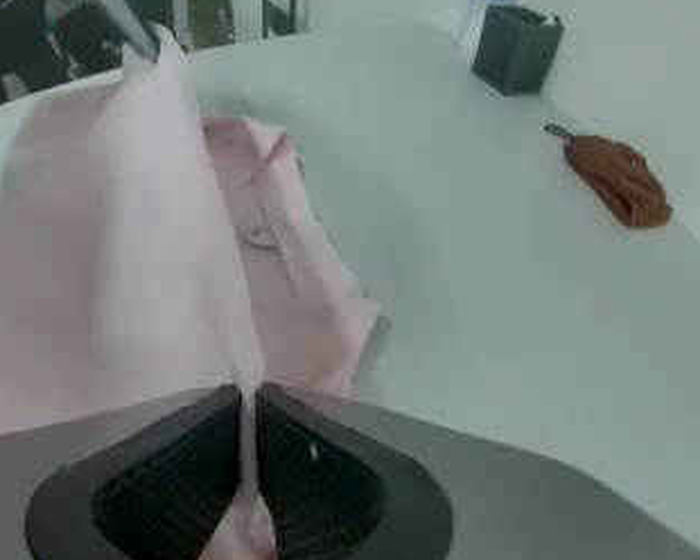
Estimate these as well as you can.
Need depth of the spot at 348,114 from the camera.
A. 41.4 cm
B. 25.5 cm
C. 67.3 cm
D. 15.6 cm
A
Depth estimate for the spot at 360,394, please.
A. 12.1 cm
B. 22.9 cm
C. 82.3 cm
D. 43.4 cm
B
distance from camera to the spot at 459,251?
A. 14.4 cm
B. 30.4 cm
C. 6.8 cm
B
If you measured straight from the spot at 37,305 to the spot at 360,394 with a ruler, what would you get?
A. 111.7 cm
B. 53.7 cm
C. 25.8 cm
C
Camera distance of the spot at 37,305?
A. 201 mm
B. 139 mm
A
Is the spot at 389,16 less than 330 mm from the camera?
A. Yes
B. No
B
